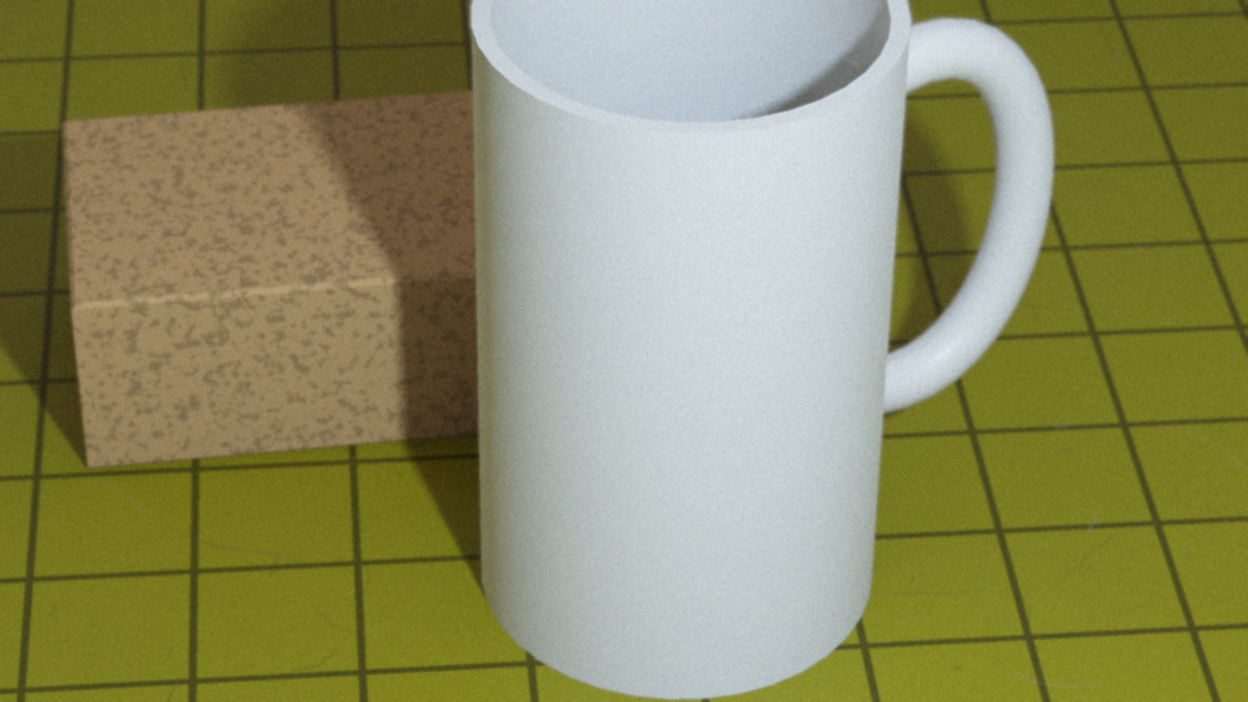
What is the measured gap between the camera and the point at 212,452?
62.1cm

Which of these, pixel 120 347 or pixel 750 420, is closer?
pixel 750 420

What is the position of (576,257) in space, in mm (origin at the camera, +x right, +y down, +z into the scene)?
(-7, -14, 524)

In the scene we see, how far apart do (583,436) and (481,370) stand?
28mm

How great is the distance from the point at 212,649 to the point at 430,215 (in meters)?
0.091

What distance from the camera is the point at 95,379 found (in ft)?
1.991

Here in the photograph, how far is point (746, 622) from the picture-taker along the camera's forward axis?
56.5 cm

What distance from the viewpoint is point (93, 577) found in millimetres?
595

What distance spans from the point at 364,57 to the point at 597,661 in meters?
0.203

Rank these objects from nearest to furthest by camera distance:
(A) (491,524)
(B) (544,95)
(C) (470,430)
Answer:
1. (B) (544,95)
2. (A) (491,524)
3. (C) (470,430)

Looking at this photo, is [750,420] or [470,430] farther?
[470,430]

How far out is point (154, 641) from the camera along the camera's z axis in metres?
0.582

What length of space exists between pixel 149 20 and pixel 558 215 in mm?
244

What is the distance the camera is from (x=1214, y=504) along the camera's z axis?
0.615 metres

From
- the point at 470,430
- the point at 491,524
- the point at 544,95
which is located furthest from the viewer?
the point at 470,430

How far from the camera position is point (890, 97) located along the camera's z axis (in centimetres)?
52.4

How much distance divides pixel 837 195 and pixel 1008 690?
0.101 m

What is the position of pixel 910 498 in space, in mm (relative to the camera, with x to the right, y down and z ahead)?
(51, 26, 615)

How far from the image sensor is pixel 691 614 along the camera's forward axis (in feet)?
1.842

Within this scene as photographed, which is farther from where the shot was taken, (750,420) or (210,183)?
(210,183)

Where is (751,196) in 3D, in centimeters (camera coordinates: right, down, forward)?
(1.9, -2.3, 51.3)

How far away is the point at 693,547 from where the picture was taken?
1.814 ft

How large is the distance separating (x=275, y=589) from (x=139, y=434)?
43mm
